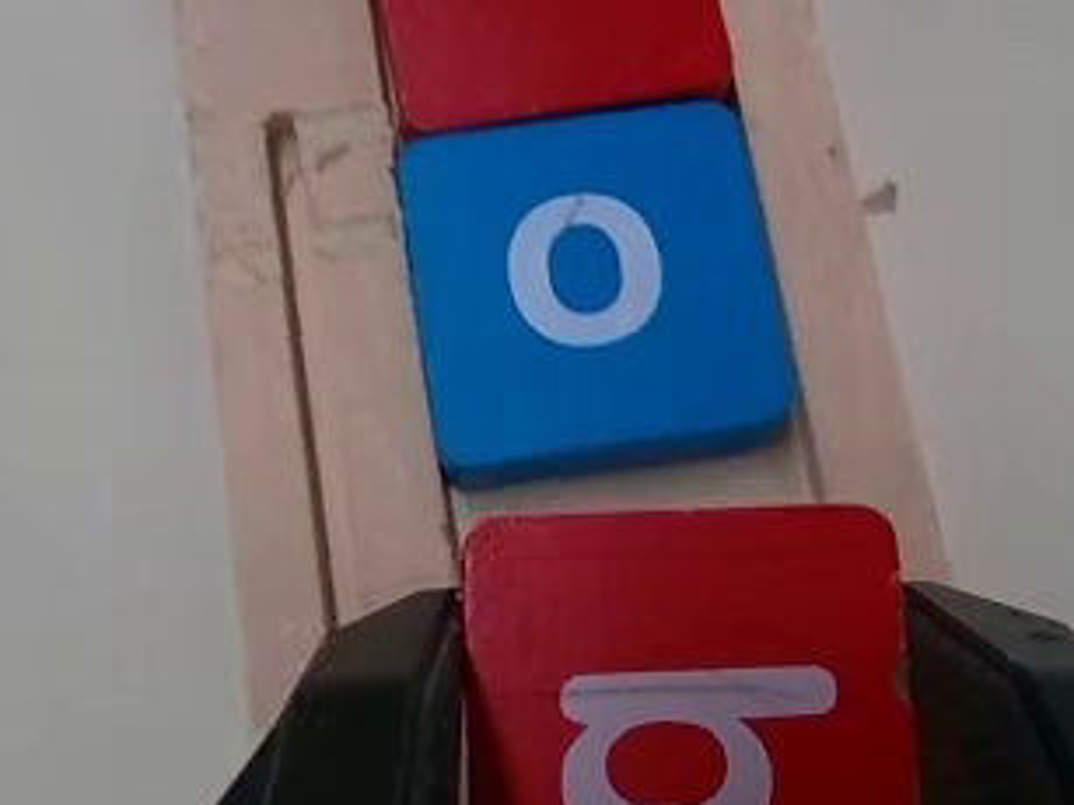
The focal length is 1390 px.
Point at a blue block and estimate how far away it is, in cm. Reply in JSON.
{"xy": [596, 278], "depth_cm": 11.8}
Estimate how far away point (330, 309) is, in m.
0.12
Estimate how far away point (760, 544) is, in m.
0.10
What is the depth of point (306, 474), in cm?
12.2
